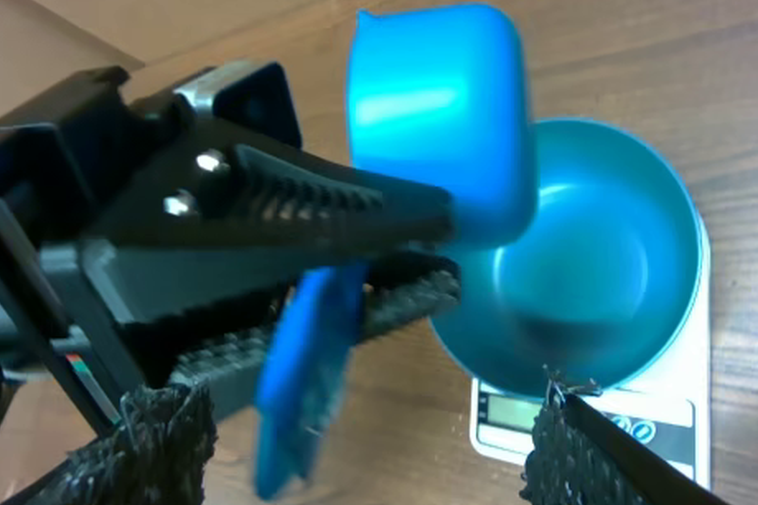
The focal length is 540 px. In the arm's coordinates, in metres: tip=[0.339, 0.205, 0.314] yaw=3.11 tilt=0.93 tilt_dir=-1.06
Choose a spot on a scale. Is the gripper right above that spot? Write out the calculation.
Scale: at (658, 403)
Going straight down, the gripper lands at: (654, 403)
Gap right in the picture ≈ 0.003 m
Gap up in the picture ≈ 0.000 m
Picture right, in the arm's axes = (cos(yaw), sin(yaw)) = (cos(3.11), sin(3.11)) = (-1.000, 0.032)
Picture up, in the arm's axes = (-sin(yaw), cos(yaw)) = (-0.032, -1.000)
Move = gap right × picture right + gap up × picture up = 0.003 × (-1.000, 0.032) + 0.000 × (-0.032, -1.000) = (-0.003, 0.000) m
Target = tip + move = (0.339, 0.205) + (-0.003, 0.000) = (0.336, 0.205) m
Length of the move = √((-0.003)² + 0.000²) = 0.003 m
Lined up (within 0.02 m)? 0.003 < 0.02, so yes
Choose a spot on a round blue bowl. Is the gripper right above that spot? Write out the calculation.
Round blue bowl: at (582, 292)
Going straight down, the gripper lands at: (654, 403)
Gap right in the picture ≈ -0.031 m
Gap up in the picture ≈ 0.071 m
Picture right, in the arm's axes = (cos(yaw), sin(yaw)) = (cos(3.11), sin(3.11)) = (-1.000, 0.032)
Picture up, in the arm's axes = (-sin(yaw), cos(yaw)) = (-0.032, -1.000)
Move = gap right × picture right + gap up × picture up = -0.031 × (-1.000, 0.032) + 0.071 × (-0.032, -1.000) = (0.029, -0.072) m
Target = tip + move = (0.339, 0.205) + (0.029, -0.072) = (0.368, 0.133) m
Length of the move = √(0.029² + (-0.072)²) = 0.078 m
Lined up (within 0.02 m)? 0.078 ≥ 0.02, so no
